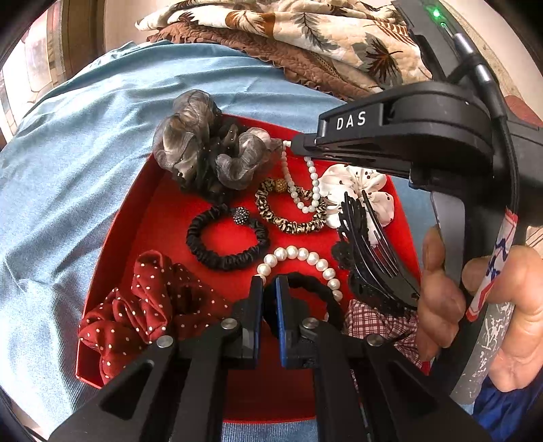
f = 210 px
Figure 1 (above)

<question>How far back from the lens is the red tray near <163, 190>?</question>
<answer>15.0 cm.</answer>
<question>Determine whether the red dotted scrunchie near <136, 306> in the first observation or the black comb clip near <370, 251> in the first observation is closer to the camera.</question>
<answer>The red dotted scrunchie.</answer>
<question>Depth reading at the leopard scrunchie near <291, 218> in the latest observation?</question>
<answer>17.5 cm.</answer>
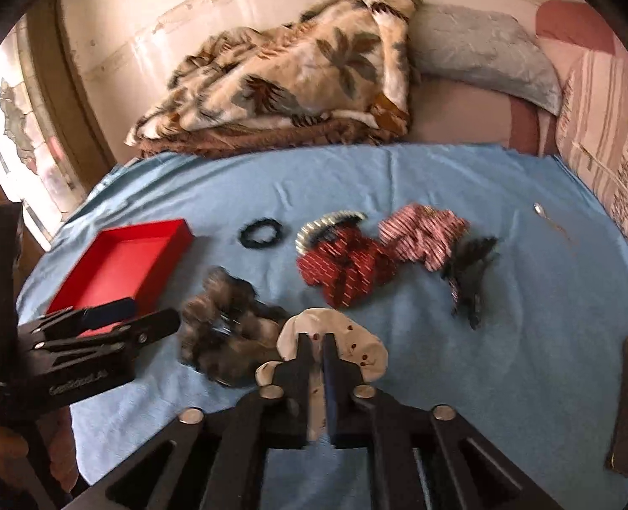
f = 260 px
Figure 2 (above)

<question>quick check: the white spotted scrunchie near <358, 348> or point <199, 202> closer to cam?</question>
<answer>The white spotted scrunchie near <358, 348>.</answer>
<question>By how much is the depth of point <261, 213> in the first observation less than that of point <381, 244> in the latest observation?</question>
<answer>9.7 cm.</answer>
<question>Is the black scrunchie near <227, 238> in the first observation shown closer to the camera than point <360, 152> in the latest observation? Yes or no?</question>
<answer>Yes.</answer>
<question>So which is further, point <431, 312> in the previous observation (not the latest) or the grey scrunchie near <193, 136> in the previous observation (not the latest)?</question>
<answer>The grey scrunchie near <193, 136> in the previous observation (not the latest).</answer>
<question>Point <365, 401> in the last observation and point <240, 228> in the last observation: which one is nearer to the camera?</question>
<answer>Point <365, 401> in the last observation.</answer>
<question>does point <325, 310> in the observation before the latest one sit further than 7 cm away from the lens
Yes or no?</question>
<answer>Yes.</answer>
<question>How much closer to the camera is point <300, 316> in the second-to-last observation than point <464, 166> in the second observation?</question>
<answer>29.9 cm.</answer>
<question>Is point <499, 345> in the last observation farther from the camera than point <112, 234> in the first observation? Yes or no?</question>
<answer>Yes.</answer>
